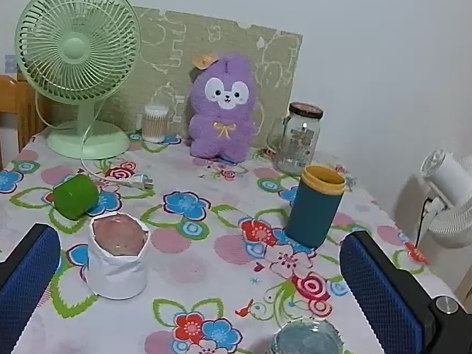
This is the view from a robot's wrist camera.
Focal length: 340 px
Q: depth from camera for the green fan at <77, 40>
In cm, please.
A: It's roughly 50.9 centimeters from the lens.
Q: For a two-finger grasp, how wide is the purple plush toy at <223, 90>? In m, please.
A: Approximately 0.127 meters.
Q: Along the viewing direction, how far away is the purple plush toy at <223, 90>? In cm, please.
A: The camera is 70.2 centimeters from the purple plush toy at <223, 90>.
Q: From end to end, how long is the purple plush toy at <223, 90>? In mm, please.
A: That's around 223 millimeters.
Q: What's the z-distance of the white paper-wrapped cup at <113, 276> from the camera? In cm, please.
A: Roughly 31.0 centimeters.
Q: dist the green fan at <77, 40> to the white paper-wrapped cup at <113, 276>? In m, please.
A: Around 0.370 meters, point to point.
